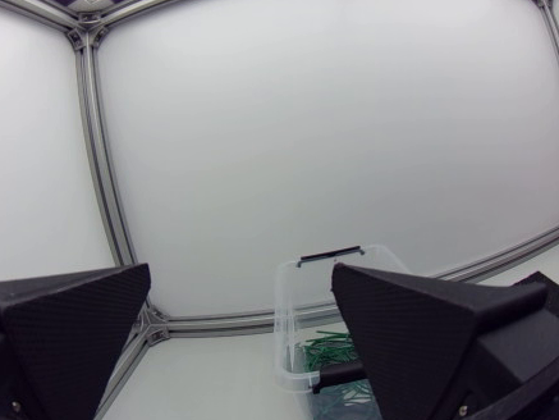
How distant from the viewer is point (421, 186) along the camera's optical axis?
57.9 centimetres

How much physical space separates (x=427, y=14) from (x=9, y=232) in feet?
3.02

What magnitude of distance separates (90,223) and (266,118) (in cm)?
42.5

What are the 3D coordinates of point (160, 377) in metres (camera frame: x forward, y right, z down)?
(0.473, -0.223, 0.337)

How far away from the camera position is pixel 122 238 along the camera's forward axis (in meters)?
0.57

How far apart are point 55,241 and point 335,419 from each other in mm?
527

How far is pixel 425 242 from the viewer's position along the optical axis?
606mm

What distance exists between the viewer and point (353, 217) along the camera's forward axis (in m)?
0.59

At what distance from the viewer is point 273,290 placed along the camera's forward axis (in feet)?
2.06

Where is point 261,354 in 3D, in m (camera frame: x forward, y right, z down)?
(0.529, -0.028, 0.288)

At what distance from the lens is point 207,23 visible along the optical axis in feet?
1.66

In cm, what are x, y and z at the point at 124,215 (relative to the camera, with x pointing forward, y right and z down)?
(58.6, -34.6, 1.6)

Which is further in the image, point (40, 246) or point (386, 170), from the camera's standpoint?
point (386, 170)

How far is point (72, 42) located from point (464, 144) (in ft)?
3.06

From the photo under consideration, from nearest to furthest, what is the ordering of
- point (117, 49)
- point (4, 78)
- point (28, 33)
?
point (4, 78) < point (28, 33) < point (117, 49)

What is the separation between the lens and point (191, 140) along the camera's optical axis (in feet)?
1.84

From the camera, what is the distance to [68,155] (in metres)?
0.46

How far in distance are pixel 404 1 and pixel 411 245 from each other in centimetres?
55.2

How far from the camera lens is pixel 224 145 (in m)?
0.56

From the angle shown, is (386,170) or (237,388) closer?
(237,388)

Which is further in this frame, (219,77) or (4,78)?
(219,77)

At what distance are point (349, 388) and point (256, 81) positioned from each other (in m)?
0.56

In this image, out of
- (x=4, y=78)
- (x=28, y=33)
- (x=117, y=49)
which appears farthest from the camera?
(x=117, y=49)
